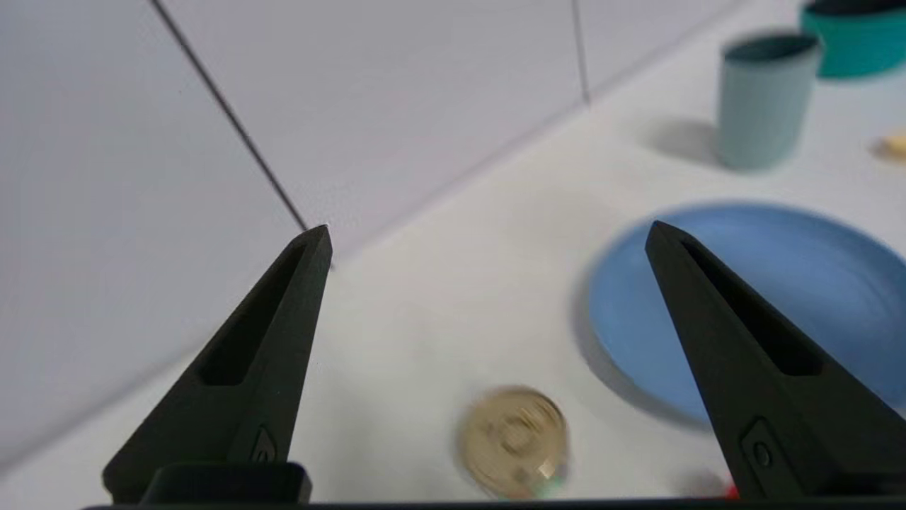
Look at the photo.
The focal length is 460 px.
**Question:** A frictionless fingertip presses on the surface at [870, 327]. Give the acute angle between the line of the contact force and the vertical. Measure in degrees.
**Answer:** roughly 28 deg

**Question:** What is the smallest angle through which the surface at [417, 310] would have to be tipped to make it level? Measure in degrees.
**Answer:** roughly 0 deg

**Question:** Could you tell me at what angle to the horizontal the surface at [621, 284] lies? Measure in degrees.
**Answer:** roughly 33 deg

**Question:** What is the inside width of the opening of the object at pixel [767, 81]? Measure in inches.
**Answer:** roughly 2.7 in

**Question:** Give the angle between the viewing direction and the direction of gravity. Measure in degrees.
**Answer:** roughly 51 deg

